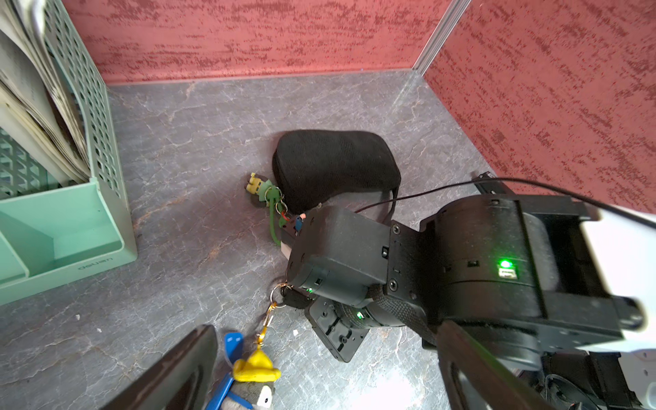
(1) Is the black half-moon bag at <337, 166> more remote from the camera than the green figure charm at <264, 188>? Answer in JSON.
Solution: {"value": true}
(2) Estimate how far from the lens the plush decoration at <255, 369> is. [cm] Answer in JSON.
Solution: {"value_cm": 27.2}
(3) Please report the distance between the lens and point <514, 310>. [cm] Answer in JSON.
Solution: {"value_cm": 10.8}
